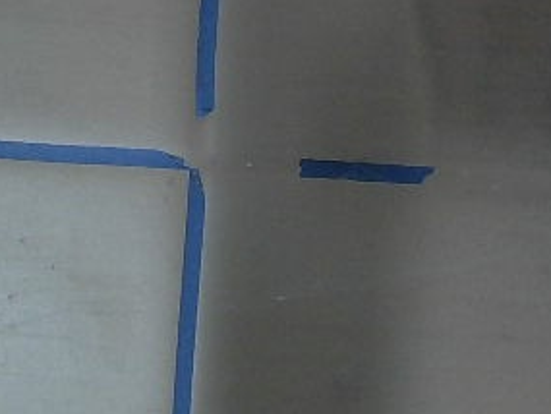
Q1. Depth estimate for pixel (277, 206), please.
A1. approximately 50.4 centimetres

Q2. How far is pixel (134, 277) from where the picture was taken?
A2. approximately 50.1 centimetres

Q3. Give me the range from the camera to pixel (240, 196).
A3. approximately 50.1 centimetres

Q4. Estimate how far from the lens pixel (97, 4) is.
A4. approximately 48.0 centimetres

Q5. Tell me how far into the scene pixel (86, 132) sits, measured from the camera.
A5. approximately 48.9 centimetres

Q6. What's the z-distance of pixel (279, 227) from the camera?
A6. approximately 50.6 centimetres

